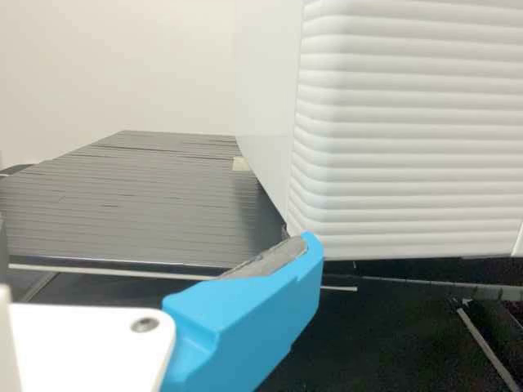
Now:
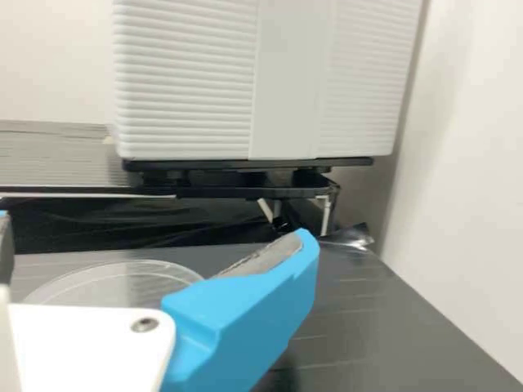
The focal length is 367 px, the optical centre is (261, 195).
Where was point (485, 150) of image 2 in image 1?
out of view
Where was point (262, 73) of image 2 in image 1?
out of view
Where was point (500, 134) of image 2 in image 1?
out of view
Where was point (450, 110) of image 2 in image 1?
out of view
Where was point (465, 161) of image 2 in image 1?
out of view
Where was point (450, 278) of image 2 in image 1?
out of view
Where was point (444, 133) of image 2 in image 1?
out of view
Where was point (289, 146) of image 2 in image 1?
out of view
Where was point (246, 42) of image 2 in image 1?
out of view
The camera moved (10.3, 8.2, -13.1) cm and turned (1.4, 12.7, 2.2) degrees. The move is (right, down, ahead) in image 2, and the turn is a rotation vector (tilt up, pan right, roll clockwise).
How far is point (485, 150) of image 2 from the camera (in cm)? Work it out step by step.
Match in image 1: out of view, so can't triangulate
Depth by eye: about 29.6 cm
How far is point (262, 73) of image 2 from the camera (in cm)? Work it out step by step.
Match in image 1: out of view, so can't triangulate
Depth by eye: about 32.0 cm
